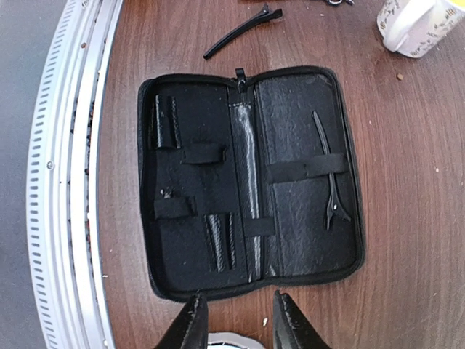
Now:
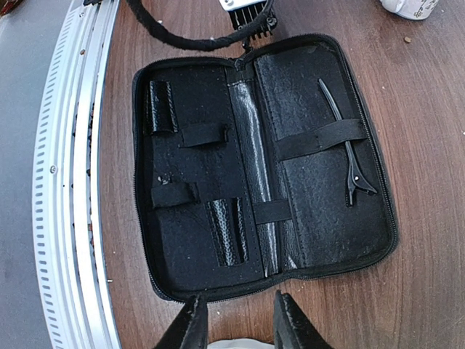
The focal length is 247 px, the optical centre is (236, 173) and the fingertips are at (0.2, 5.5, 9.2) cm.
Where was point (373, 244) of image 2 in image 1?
[343, 261]
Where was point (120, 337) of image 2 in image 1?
[113, 327]
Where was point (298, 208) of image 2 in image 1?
[282, 226]
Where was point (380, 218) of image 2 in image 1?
[351, 240]
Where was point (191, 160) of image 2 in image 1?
[191, 176]
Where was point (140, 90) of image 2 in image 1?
[146, 102]
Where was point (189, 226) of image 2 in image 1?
[187, 236]
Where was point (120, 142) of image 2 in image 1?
[120, 147]
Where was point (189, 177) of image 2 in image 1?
[189, 192]
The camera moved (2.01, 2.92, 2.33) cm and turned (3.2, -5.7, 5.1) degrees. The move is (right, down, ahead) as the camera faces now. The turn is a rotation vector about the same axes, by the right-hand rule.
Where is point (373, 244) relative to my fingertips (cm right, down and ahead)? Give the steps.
Match in image 1: (343, 261)
Lens distortion: too large to triangulate
Depth ≈ 17.5 cm
Right of the camera ≈ 11.3 cm
Down from the camera ≈ 5.8 cm
Offset = (right, down, depth) - fingertips = (11.3, 5.8, 17.5) - (0.2, 5.5, 9.2) = (11.1, 0.3, 8.3) cm
Between the fingers? no
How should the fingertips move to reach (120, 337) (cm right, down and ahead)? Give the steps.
Match in image 1: (113, 327)
Lens distortion: large, but it mostly cancels out here
Without the rotation = (113, 327) rotated by (-3.2, 5.7, -5.1) degrees = (153, 349)
Disparity in x = 153 - 120 = 33 px
Pixels from centre = 153 - 236 = -83 px
Depth = (focal length · move right - pixels from centre · move ahead) / disparity = (247 · 2.01 - (-83) · 2.33) / 33 = (496.47 - (-193.39)) / 33 = 689.86 / 33 = 20.9 cm
Right of the camera ≈ -12.7 cm
Down from the camera ≈ 18.1 cm
Offset = (right, down, depth) - fingertips = (-12.7, 18.1, 20.9) - (0.2, 5.5, 9.2) = (-12.9, 12.6, 11.7) cm
Between the fingers? no
